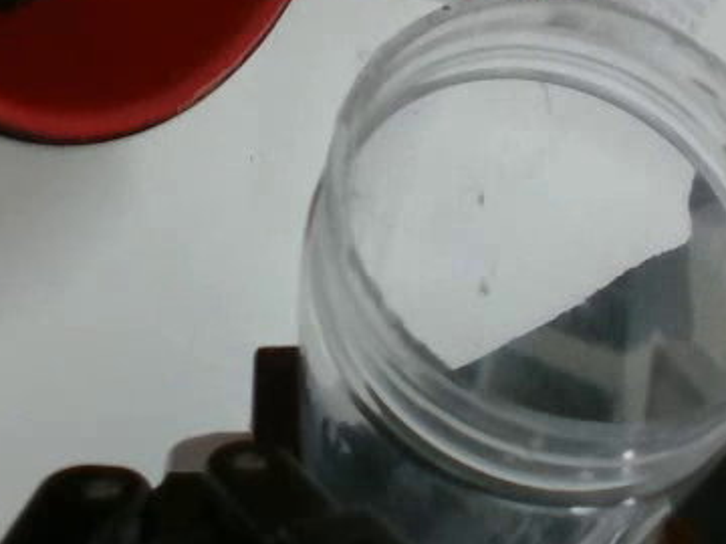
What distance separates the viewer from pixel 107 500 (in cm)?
13.5

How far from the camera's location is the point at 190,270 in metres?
0.416

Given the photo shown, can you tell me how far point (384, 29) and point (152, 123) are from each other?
0.186 m

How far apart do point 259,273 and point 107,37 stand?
0.160 m

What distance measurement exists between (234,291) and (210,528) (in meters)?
0.302

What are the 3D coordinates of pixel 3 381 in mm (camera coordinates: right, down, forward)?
(-109, 33, 364)

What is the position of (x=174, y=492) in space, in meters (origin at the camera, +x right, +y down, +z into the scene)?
(-0.022, 0.026, 0.144)

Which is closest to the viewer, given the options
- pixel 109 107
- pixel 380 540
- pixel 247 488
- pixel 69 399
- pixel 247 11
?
pixel 380 540

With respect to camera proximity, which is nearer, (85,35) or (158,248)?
(85,35)

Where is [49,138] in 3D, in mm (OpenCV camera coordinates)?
(-69, -30, 265)

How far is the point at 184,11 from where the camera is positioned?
30.9 cm

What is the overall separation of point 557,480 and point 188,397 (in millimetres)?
296

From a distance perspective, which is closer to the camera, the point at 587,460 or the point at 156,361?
the point at 587,460

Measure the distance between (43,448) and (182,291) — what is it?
0.070 m

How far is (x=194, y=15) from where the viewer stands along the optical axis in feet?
1.011

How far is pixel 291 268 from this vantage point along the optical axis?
463 millimetres

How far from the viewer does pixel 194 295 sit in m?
0.423

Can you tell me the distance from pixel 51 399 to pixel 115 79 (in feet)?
0.439

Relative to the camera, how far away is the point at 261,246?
443 mm

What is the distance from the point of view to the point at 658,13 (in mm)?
352

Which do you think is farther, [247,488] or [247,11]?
[247,11]

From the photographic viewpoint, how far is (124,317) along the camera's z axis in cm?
39.7

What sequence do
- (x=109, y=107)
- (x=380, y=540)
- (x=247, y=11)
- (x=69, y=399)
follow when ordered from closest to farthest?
(x=380, y=540) → (x=109, y=107) → (x=247, y=11) → (x=69, y=399)
